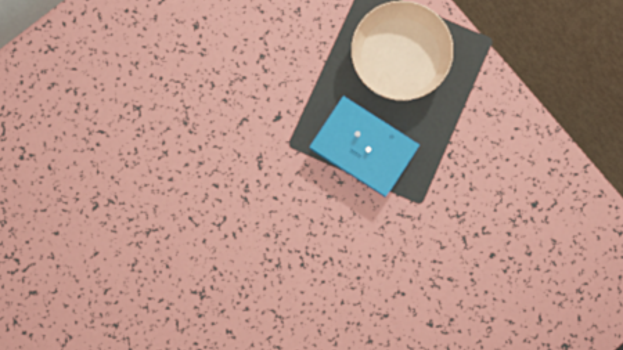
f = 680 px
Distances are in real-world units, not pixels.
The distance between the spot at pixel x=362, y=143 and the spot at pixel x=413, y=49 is 6.4 in.
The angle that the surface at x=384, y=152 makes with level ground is 0°.
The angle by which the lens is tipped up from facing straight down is 7°.
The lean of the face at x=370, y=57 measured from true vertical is 90°.
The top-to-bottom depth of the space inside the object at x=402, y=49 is 1.4 in.
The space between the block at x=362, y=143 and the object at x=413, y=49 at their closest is 1.1 in.
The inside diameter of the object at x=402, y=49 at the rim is 5.5 in.
